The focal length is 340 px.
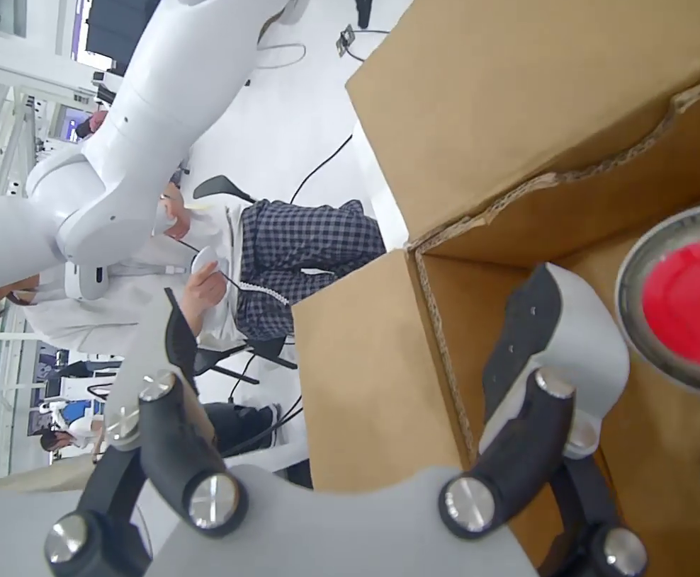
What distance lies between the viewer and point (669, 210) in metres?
0.209

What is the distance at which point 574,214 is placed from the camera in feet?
0.616

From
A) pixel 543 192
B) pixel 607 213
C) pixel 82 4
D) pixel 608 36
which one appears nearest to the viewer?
pixel 608 36

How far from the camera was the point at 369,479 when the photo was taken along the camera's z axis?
0.708 feet

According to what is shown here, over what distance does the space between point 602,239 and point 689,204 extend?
0.188ft

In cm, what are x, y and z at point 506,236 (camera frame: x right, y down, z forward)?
(9.6, -3.2, 20.3)

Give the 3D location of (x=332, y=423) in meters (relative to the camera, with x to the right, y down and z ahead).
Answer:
(-0.013, 0.095, 0.243)

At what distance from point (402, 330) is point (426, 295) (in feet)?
0.086

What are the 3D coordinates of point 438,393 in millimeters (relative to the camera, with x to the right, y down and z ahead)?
(48, 59, 189)

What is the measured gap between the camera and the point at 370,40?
53.40 inches

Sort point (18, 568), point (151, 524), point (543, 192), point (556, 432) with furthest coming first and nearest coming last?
point (151, 524) → point (18, 568) → point (543, 192) → point (556, 432)

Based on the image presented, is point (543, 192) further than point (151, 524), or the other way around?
point (151, 524)

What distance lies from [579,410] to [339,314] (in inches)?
7.36

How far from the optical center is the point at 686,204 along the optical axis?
20.4 cm

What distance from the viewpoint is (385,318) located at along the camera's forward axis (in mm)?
221

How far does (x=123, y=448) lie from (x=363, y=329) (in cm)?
17.0

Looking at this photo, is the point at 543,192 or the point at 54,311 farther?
the point at 54,311

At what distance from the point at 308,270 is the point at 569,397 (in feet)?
2.673

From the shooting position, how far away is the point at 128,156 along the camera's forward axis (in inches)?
12.55

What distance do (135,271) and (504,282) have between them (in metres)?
0.812

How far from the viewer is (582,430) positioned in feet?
0.240

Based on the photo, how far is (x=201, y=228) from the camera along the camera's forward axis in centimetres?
84.0

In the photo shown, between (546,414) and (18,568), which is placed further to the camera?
(18,568)
